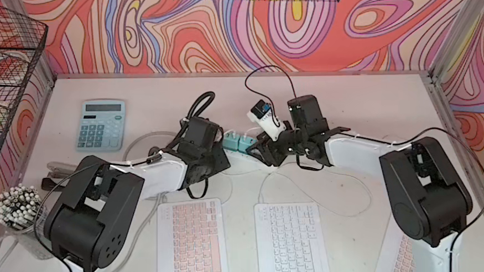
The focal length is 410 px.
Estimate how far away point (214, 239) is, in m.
0.91
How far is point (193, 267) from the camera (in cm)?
86.5
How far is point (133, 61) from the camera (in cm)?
123.2
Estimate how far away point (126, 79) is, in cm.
125.3
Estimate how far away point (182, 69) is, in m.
1.26
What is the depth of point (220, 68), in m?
1.27
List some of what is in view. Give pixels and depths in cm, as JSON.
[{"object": "middle white keyboard", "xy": [295, 268], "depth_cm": 86.4}]
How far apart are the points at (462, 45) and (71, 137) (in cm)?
111.7
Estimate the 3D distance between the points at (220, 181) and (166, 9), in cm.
48.4
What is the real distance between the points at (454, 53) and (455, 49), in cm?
1.6
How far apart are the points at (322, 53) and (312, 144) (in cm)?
49.7
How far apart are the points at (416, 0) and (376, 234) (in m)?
0.63
